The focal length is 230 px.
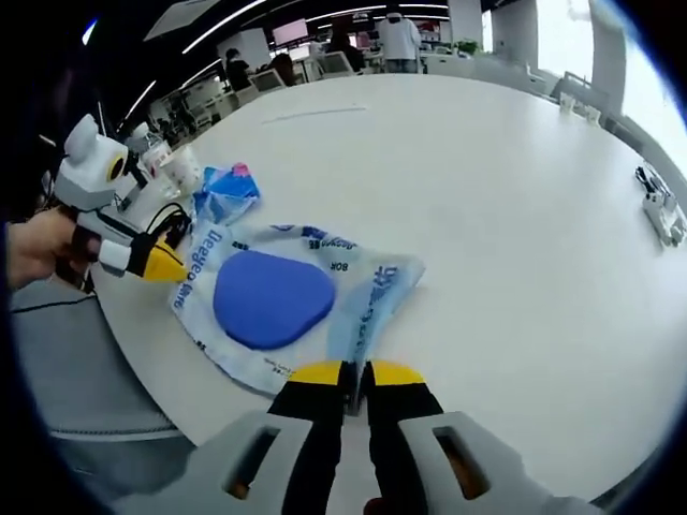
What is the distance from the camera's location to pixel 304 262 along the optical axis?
6.74 inches

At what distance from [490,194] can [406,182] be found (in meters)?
0.090

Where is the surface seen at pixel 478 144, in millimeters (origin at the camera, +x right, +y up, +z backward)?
(179, 169, -259)

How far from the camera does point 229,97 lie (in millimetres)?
2733

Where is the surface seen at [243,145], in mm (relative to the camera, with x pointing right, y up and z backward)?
(-241, 252, -403)

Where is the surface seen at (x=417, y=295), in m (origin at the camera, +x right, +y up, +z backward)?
(0.043, -0.023, -0.149)

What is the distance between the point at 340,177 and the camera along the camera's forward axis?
245mm

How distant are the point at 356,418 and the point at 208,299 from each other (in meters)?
0.154

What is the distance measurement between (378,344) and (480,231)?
0.415 feet

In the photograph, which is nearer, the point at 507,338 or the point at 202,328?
the point at 507,338

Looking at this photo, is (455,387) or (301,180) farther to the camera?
(301,180)

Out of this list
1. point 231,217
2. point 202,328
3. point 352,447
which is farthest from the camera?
point 231,217

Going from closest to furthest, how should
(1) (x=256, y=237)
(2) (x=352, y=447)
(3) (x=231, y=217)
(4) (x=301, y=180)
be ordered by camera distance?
(2) (x=352, y=447) < (1) (x=256, y=237) < (3) (x=231, y=217) < (4) (x=301, y=180)

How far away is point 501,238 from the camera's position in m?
0.163

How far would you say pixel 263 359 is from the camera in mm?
133

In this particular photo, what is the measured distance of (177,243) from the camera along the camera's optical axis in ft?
0.766

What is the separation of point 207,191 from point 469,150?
0.362m

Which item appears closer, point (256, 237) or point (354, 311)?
point (354, 311)

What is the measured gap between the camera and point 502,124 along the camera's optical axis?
303 mm

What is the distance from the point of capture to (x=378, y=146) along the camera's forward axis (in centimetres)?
27.9

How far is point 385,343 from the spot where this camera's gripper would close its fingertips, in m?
0.011

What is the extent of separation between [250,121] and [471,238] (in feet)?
2.239

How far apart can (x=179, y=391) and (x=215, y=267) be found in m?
0.122

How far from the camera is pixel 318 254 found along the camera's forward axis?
175mm

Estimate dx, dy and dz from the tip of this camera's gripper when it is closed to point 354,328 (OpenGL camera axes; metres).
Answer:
(-0.011, 0.013, -0.009)

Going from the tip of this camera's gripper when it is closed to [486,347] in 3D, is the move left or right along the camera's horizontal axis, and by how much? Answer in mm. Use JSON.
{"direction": "right", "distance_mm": 73}

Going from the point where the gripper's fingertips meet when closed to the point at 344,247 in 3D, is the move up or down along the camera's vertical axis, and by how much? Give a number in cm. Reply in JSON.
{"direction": "up", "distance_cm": 6.6}
